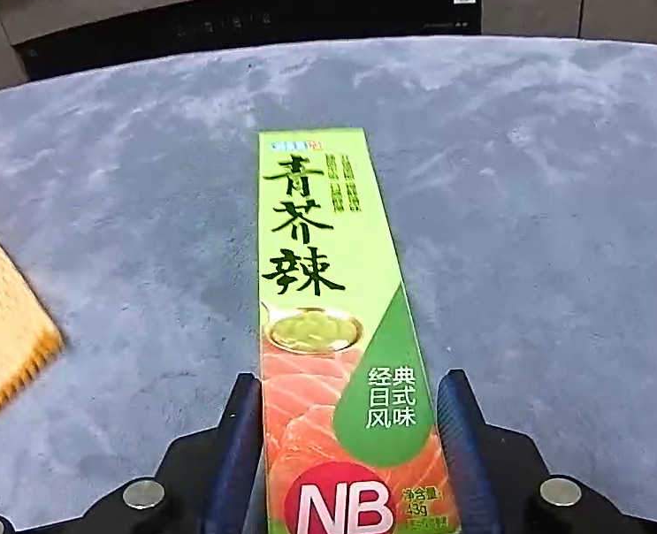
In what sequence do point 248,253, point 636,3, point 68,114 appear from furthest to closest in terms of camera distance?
point 636,3 → point 68,114 → point 248,253

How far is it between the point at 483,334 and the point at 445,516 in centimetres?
8.0

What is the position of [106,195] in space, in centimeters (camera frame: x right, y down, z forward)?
(-10.2, -3.2, 23.7)

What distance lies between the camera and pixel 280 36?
58.6 cm

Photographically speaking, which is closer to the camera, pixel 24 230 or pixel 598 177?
pixel 598 177

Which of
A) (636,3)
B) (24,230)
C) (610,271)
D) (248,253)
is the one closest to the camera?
(610,271)

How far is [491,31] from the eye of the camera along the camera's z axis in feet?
1.84

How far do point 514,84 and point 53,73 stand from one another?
2.010ft

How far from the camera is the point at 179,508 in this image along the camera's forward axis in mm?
76

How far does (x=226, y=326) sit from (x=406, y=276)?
0.06 metres

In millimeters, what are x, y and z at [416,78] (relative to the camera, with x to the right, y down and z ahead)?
(45, -97, 268)

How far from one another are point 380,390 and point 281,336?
0.03m

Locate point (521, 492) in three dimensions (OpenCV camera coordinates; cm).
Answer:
(3.0, 3.5, 7.7)

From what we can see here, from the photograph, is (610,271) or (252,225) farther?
(252,225)

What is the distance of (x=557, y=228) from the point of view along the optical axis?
190 mm

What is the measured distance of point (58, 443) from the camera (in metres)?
0.16

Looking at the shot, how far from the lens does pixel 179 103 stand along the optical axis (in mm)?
282

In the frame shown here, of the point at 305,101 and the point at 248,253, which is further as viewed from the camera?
the point at 305,101

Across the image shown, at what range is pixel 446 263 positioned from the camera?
18.7 cm

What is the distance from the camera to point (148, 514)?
0.07 meters

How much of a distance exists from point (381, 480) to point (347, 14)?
0.56 metres

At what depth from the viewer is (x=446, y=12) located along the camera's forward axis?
0.55m

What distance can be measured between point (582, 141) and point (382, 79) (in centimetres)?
10.7
